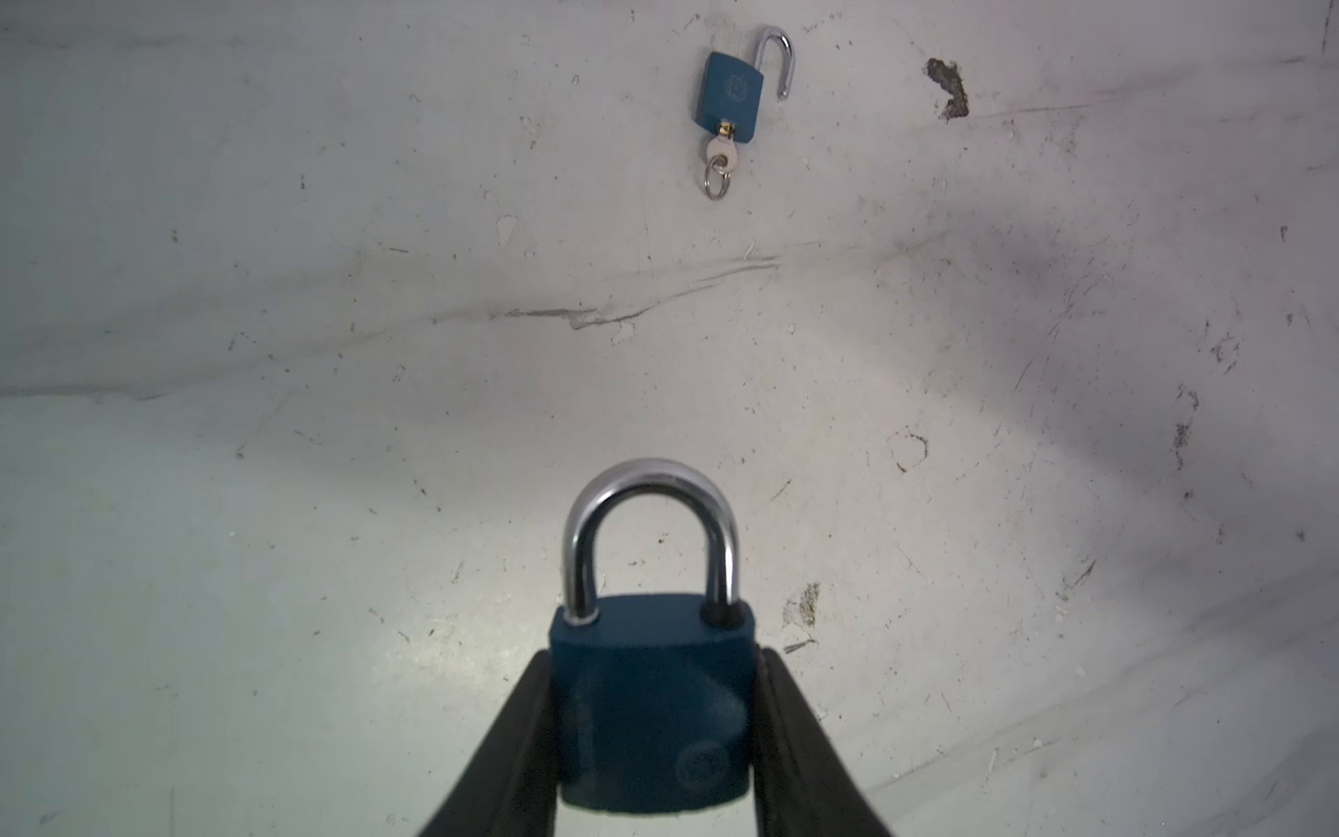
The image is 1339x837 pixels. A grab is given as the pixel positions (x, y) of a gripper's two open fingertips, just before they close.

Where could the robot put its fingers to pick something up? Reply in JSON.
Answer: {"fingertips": [[671, 103], [773, 137]]}

